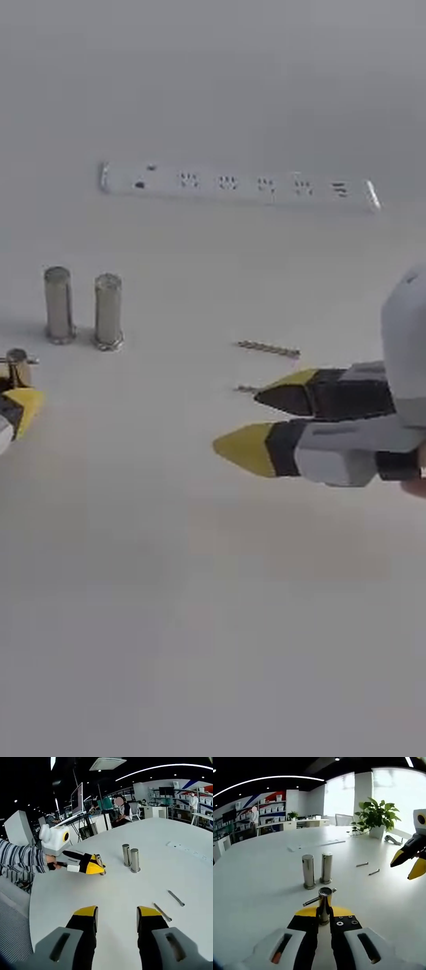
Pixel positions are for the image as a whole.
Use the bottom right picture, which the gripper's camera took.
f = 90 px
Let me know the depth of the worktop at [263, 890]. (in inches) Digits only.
6.6

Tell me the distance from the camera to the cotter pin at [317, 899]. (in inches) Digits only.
3.7

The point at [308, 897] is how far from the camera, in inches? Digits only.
6.3

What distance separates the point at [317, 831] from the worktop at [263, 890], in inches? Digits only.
26.0

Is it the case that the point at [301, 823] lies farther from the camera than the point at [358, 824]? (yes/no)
yes

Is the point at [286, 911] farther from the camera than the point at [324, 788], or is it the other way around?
point at [324, 788]

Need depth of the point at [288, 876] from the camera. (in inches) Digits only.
8.5

